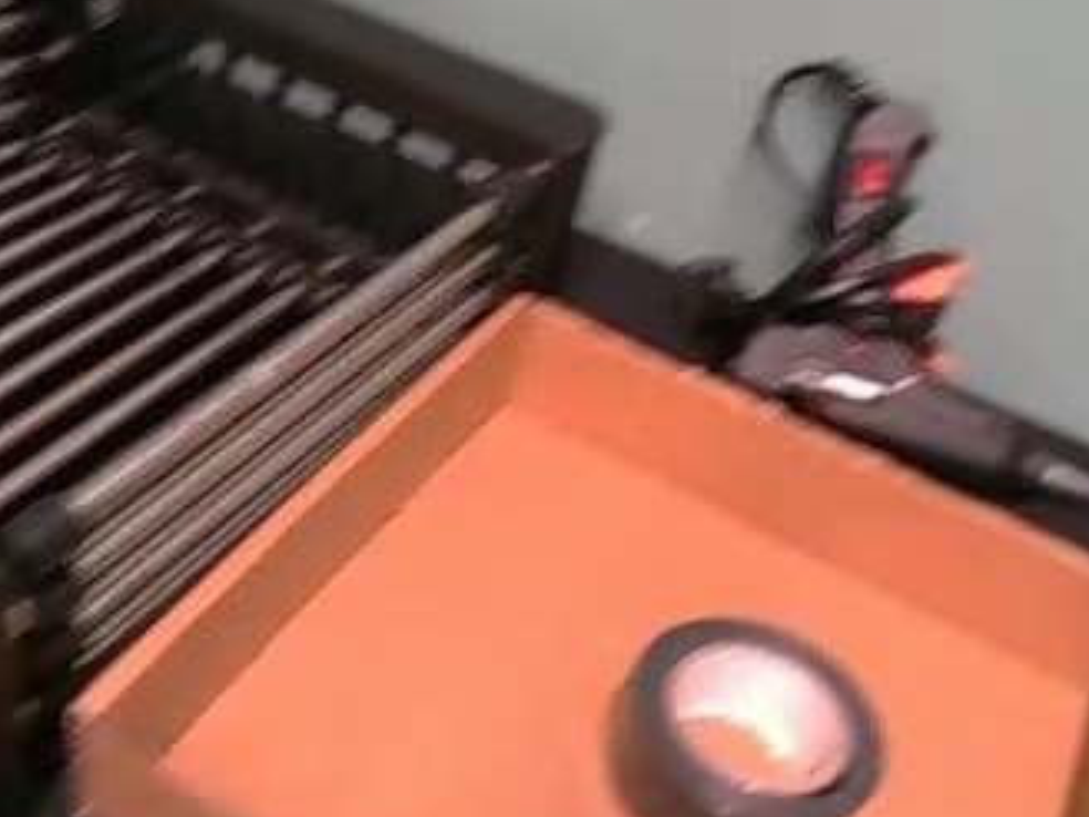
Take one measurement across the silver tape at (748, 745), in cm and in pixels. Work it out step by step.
Actual size ≈ 5.7 cm
Edge pixels: (624, 688), (862, 807)
Size in the image = sqrt((862 - 624)^2 + (807 - 688)^2) = 266 px
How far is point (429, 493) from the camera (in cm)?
38.3
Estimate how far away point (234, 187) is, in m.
0.46
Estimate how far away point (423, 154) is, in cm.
43.9
